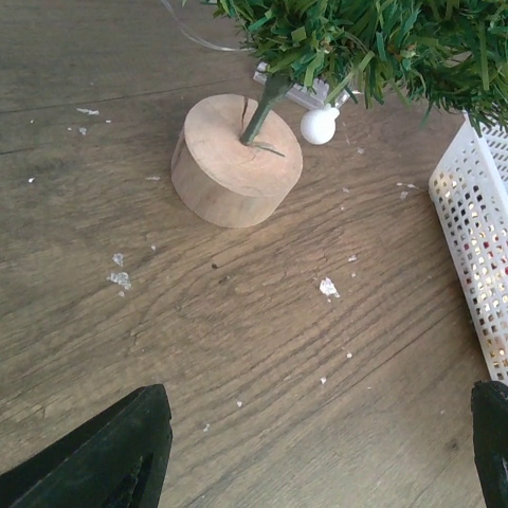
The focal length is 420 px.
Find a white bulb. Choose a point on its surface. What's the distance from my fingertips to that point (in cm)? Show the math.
Where the fingertips would meet: at (320, 408), depth ≈ 9.5 cm
White bulb: at (319, 126), depth ≈ 18.3 cm
Forward = object depth − fingertip depth = 18.3 − 9.5 = 8.8 cm
Right of the fingertips ≈ 0.0 cm
Down from the fingertips ≈ -9.3 cm
Straight-line distance = √(forward² + right² + down²) = √(8.8² + 0.0² + (-9.3)²) = 12.8 cm
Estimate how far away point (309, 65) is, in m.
0.122
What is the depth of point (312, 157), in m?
0.412
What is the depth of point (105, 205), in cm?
29.4
